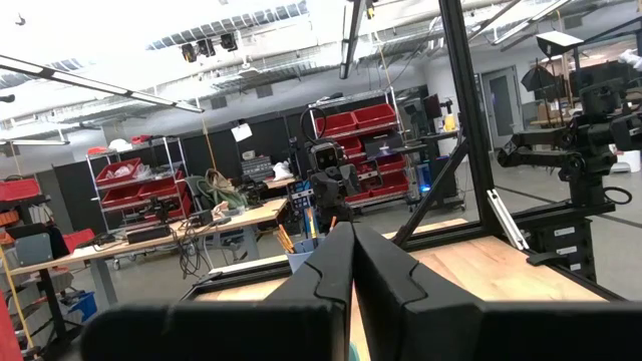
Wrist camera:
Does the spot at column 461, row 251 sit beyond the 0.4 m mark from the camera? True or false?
true
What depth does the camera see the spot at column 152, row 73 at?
4.30 m
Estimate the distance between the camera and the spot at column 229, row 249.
3.07 m
